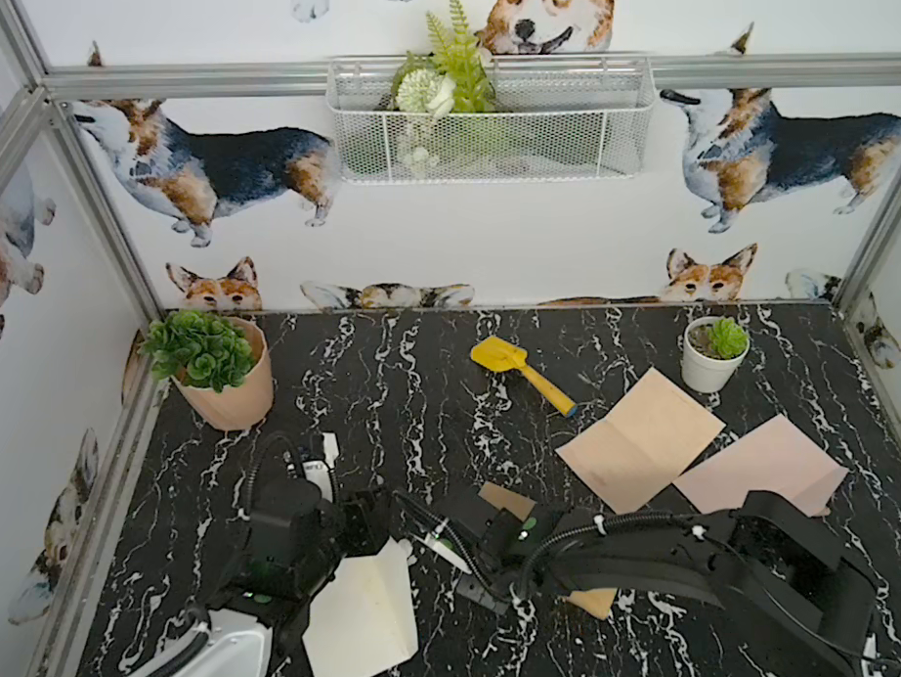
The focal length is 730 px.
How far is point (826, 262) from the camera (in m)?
1.224
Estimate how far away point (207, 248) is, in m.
1.170
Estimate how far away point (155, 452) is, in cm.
106.6
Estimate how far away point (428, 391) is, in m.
1.138
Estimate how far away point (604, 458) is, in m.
1.064
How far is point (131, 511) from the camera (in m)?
1.003
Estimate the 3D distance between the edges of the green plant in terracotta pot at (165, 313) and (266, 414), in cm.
18.9
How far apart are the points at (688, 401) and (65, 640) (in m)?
0.882
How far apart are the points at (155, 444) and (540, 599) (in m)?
0.680
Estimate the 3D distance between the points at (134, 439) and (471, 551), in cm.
64.4
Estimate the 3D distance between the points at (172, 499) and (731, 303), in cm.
95.5
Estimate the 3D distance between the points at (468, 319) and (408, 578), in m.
0.486
